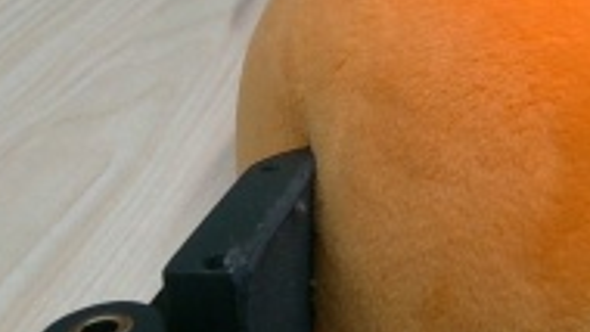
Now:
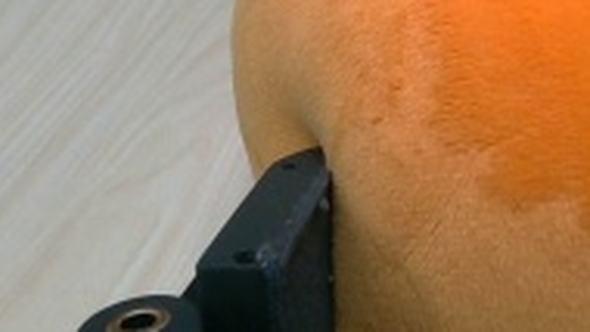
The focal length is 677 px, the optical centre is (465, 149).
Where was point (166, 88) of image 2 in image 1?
[132, 25]
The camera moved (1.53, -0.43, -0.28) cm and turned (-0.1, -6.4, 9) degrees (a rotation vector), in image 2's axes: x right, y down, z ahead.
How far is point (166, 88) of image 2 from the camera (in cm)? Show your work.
In image 1: (132, 25)
Lens distortion: small
With the camera's turn undone = (132, 25) rotated by (0.1, 6.4, -9) degrees = (207, 75)
Shift in x = 207 − 166 = 41 px
Pixels from centre = 207 − 465 = -258 px
Depth = (focal length × move right − pixels from centre × move ahead) / shift = (677 × 1.53 − (-258) × (-0.28)) / 41 = (1035.81 − 72.24) / 41 = 963.57 / 41 = 23.5 cm
